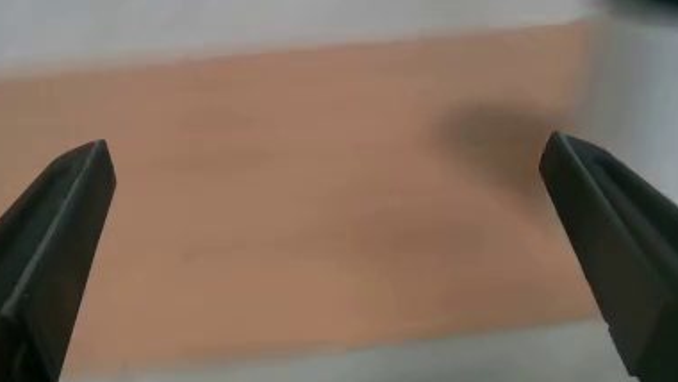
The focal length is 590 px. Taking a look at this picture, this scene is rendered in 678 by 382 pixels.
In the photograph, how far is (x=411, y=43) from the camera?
91.2 centimetres

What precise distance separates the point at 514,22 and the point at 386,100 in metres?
0.373

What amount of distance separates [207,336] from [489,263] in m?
0.228

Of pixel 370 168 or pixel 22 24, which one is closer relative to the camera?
pixel 370 168

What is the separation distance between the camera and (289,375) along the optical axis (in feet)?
1.471

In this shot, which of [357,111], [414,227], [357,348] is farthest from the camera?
[357,111]

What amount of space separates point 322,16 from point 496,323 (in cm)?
62.3

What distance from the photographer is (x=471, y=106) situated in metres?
0.713

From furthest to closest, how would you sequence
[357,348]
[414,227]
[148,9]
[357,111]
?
1. [148,9]
2. [357,111]
3. [414,227]
4. [357,348]

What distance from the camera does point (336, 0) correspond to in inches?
35.33

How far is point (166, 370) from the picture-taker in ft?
1.380

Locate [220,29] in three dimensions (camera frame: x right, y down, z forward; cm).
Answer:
(-18.7, -25.3, 88.7)

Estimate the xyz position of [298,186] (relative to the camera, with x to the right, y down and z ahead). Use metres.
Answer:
(-0.041, -0.004, 0.568)

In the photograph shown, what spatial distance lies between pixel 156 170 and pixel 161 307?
210mm

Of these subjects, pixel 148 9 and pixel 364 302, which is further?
pixel 148 9

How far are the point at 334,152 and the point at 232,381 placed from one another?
0.898 feet

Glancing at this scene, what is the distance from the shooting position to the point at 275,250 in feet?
1.601

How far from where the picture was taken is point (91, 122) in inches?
27.76

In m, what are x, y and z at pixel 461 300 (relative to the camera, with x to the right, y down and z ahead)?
(0.089, 0.081, 0.437)

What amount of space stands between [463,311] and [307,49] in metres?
0.585

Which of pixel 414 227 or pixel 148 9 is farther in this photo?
pixel 148 9

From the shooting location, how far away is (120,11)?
0.841 metres

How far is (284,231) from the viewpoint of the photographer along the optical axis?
1.678 ft
